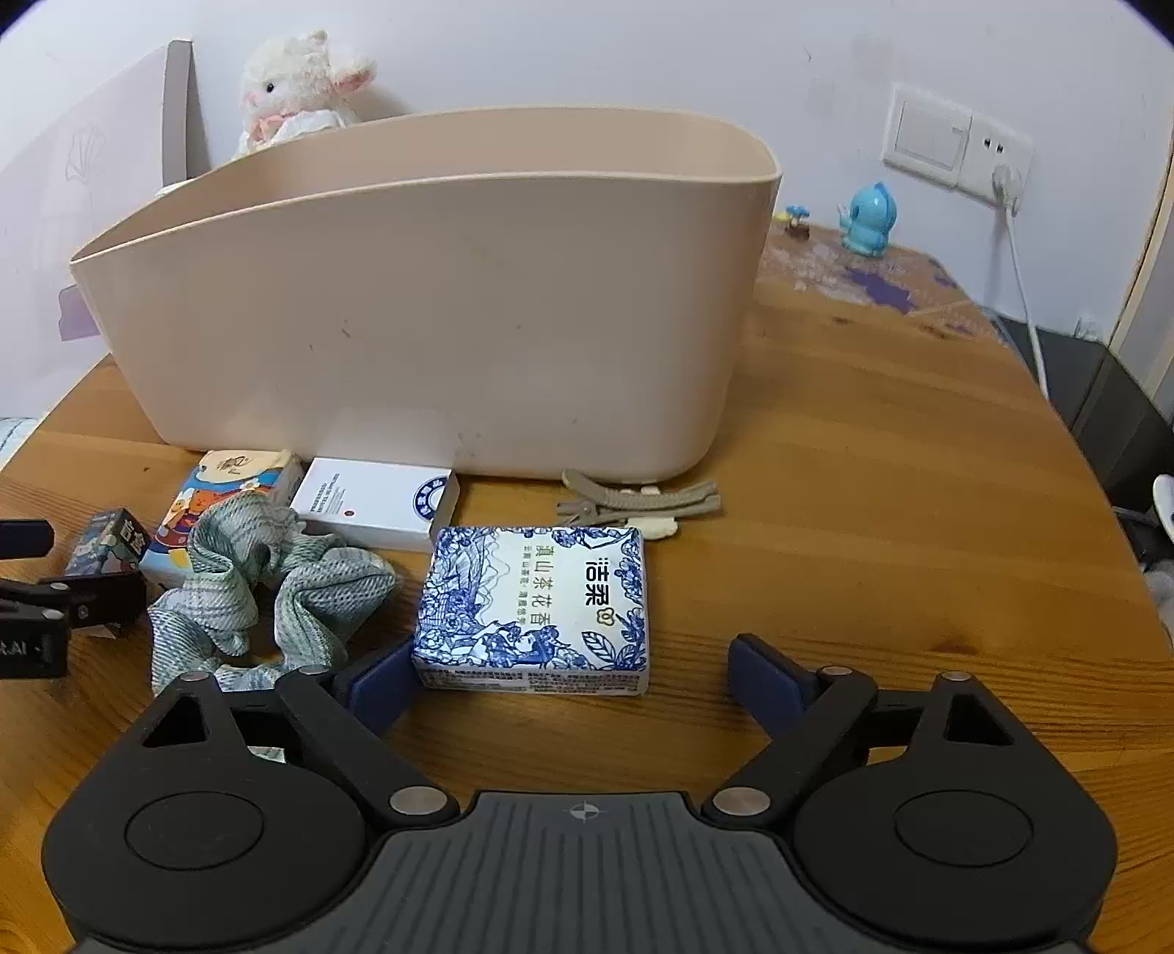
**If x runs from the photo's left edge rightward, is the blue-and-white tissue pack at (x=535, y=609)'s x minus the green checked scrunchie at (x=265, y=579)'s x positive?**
yes

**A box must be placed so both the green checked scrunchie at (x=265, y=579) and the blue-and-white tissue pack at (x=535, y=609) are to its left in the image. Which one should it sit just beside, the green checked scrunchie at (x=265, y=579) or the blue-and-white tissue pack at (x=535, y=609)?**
the blue-and-white tissue pack

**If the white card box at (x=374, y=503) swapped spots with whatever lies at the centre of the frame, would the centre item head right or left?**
left

